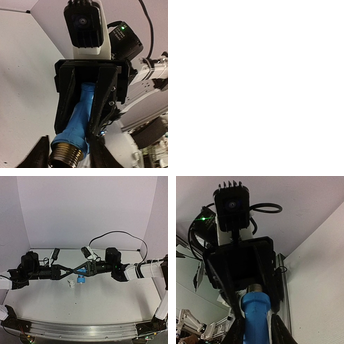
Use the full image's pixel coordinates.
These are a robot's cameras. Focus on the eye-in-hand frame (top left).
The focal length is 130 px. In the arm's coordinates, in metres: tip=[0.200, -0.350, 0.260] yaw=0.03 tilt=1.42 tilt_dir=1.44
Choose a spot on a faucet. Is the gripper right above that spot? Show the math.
Faucet: at (81, 113)
Spot straight below the gripper: (71, 140)
Error right in the picture ≈ 0.002 m
Error up in the picture ≈ 0.024 m
Picture right, in the arm's axes = (cos(yaw), sin(yaw)) = (cos(0.03), sin(0.03)) = (1.000, 0.030)
Picture up, in the arm's axes = (-sin(yaw), cos(yaw)) = (-0.030, 1.000)
Move = error right × picture right + error up × picture up = 0.002 × (1.000, 0.030) + 0.024 × (-0.030, 1.000) = (0.001, 0.024) m
New position = tip + move = (0.200, -0.350) + (0.001, 0.024) = (0.201, -0.326) m
Distance to move = √(0.001² + 0.024²) = 0.024 m
Lined up (within 0.02 m)? 0.024 ≥ 0.02, so no
